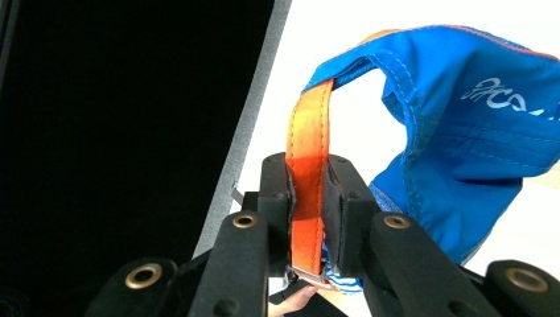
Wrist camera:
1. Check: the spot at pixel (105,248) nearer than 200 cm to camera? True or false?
True
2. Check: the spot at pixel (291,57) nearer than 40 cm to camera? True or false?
False
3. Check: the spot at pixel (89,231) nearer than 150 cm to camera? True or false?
True
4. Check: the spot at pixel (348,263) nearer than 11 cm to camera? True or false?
True
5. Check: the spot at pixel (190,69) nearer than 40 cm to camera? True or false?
False
